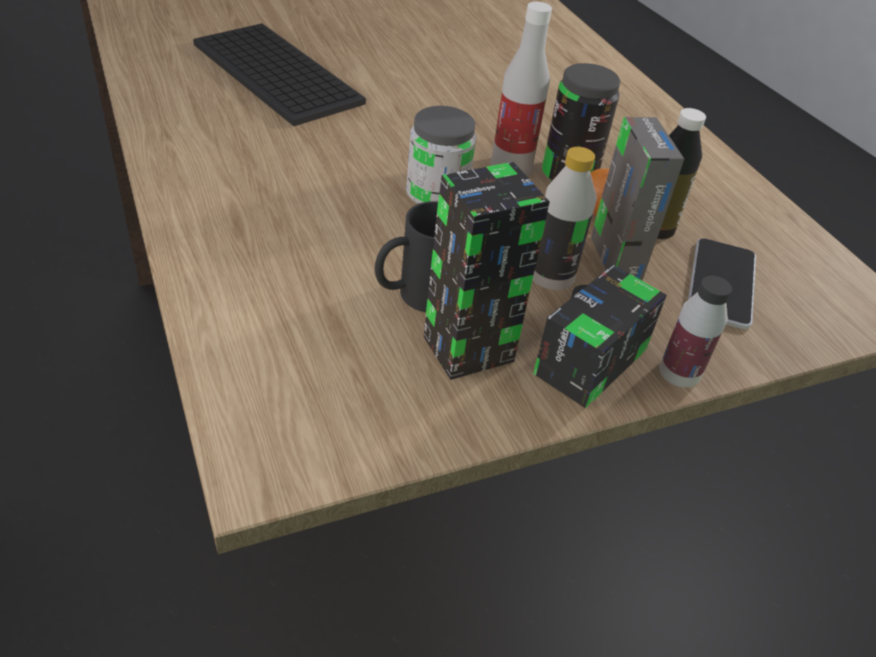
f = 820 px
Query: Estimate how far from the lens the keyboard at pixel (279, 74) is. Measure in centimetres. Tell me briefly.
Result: About 127.8 cm from the camera.
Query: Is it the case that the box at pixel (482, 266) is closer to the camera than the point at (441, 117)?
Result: yes
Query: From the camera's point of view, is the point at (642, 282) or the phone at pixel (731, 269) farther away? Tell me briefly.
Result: Probably the phone at pixel (731, 269).
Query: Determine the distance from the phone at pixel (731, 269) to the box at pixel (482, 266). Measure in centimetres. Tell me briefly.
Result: Around 42.1 cm.
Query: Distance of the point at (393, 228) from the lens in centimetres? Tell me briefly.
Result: Roughly 104.2 cm from the viewpoint.
